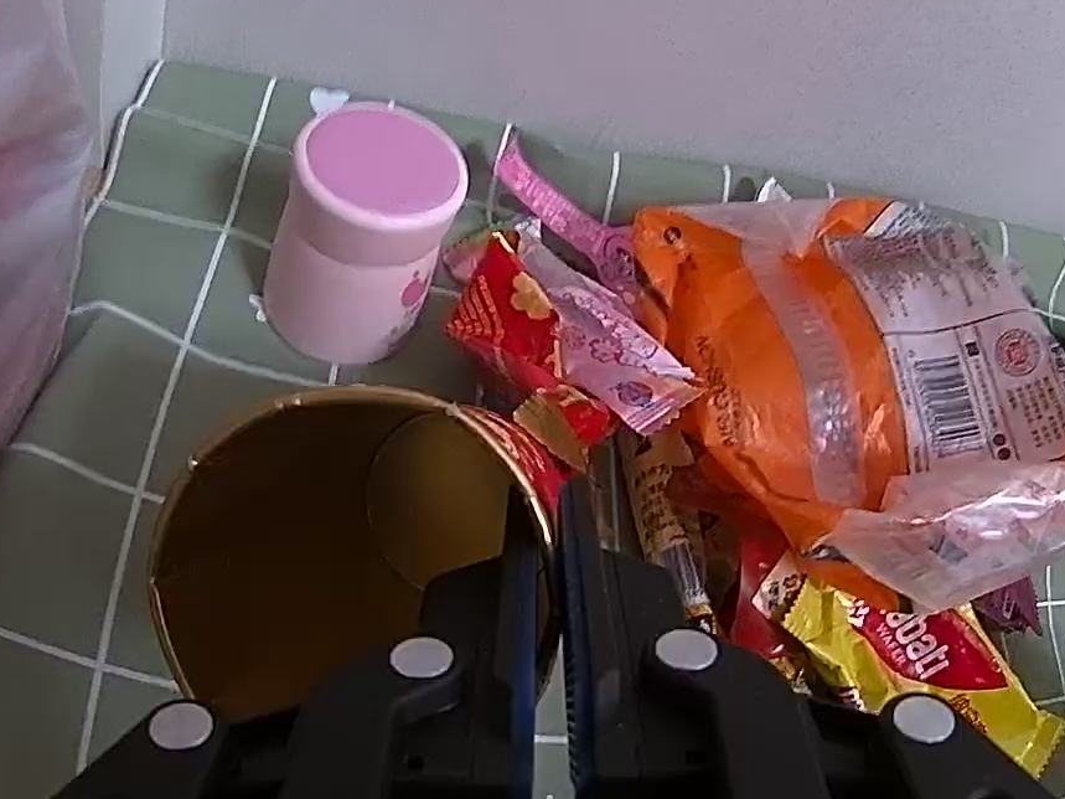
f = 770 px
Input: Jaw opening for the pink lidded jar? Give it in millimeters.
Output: 45 millimetres
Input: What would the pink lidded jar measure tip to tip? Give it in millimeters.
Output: 82 millimetres
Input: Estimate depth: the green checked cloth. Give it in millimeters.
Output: 217 millimetres
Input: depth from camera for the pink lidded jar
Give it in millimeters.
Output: 196 millimetres
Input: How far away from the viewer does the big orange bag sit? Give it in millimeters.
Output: 193 millimetres
